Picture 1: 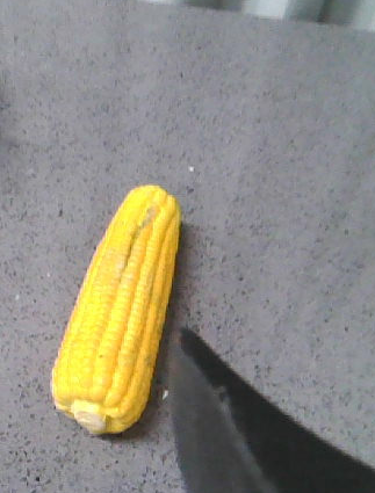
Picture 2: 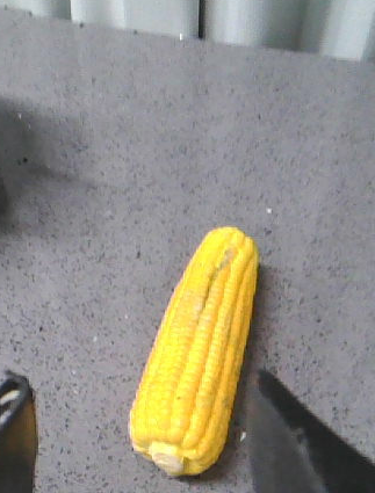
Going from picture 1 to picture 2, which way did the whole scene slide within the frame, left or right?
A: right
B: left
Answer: A
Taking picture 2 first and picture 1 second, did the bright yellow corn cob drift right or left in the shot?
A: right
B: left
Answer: B
